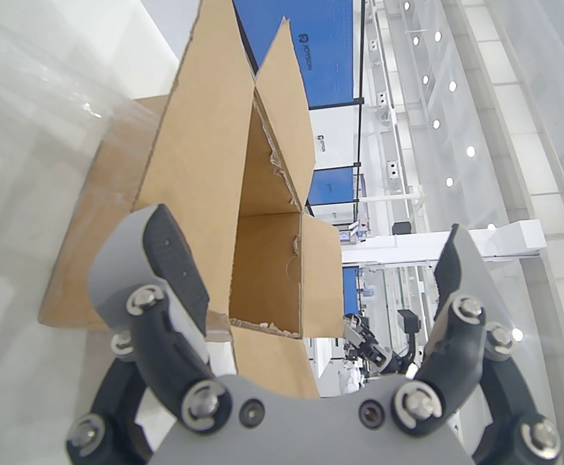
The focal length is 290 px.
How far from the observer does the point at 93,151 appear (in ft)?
0.973

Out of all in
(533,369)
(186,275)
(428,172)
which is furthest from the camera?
(428,172)

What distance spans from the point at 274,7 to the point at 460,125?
21.245ft

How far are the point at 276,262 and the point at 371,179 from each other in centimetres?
695.4

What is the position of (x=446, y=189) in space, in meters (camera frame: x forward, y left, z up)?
(7.014, -4.318, 1.131)

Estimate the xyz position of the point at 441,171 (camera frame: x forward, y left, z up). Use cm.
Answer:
(709.3, -425.0, 162.6)

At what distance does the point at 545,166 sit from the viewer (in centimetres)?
511.3

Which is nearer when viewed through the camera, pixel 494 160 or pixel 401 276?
pixel 494 160

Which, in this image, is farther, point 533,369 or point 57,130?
point 533,369

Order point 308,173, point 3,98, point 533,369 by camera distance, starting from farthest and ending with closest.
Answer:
point 533,369 → point 308,173 → point 3,98

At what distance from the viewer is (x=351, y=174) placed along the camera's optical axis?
14.714ft

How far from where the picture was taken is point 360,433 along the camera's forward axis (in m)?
0.067

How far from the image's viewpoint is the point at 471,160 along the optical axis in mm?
6466

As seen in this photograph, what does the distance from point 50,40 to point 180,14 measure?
1808mm

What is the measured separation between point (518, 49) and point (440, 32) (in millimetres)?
2227

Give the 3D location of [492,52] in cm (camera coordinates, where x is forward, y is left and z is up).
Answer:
(573.6, -491.3, 422.1)

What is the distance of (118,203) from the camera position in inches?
10.84

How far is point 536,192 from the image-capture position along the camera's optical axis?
5.058 meters

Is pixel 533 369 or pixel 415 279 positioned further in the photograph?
pixel 415 279

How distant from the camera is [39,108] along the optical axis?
0.795 ft

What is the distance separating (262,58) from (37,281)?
9.587ft

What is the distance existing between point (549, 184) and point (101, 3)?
24.239 ft

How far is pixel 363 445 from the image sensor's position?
0.216ft
